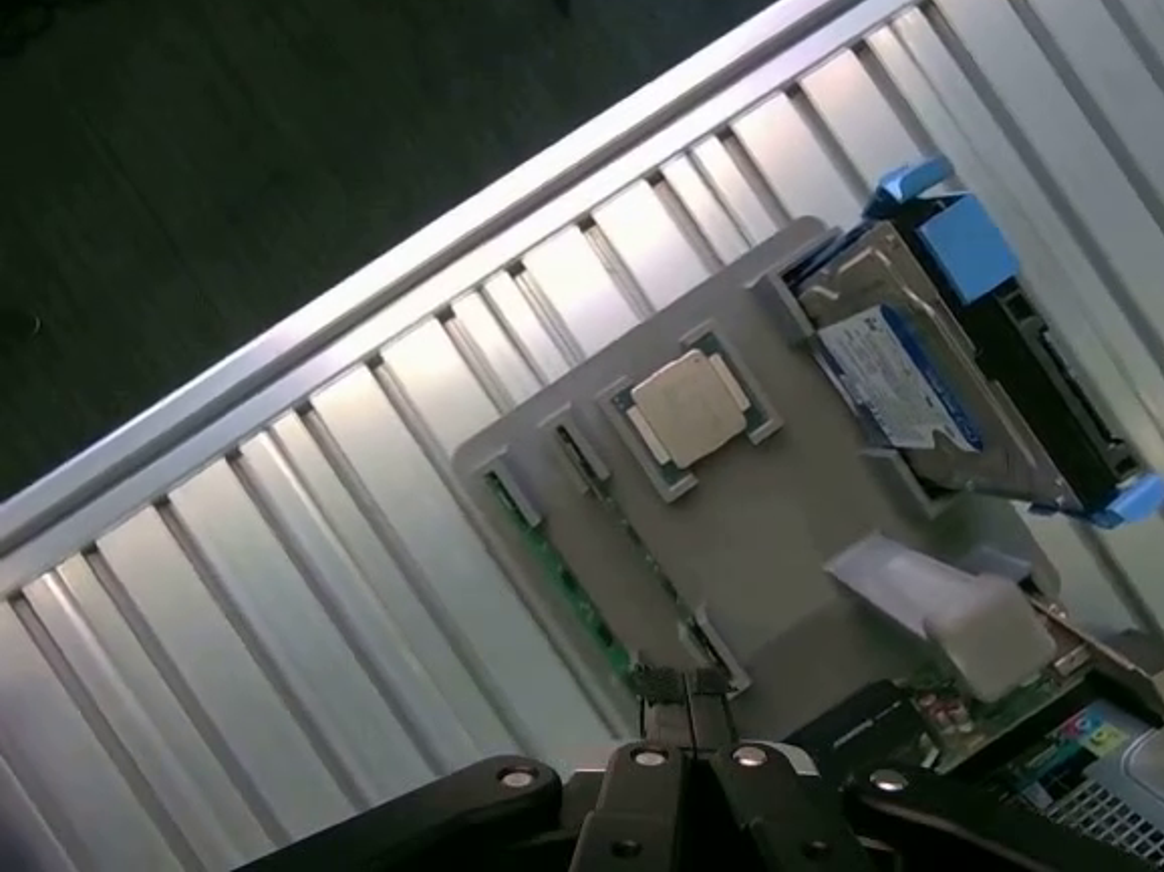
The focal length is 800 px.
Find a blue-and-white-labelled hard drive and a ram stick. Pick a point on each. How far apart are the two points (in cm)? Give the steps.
Blue-and-white-labelled hard drive: pixel (905, 379), depth ≈ 28.3 cm
Ram stick: pixel (558, 574), depth ≈ 35.0 cm
Difference across the image ≈ 15.6 cm
Depth difference = 35.0 - 28.3 = 6.7 cm
Distance = √(difference across the image² + depth difference²) = √(15.6² + 6.7²) = 17.0 cm
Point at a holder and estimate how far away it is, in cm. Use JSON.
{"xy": [808, 512], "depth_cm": 37.0}
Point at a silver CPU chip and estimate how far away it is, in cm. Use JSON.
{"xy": [687, 409], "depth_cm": 35.6}
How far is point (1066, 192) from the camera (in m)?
0.388
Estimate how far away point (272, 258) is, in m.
1.212
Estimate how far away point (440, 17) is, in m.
1.244
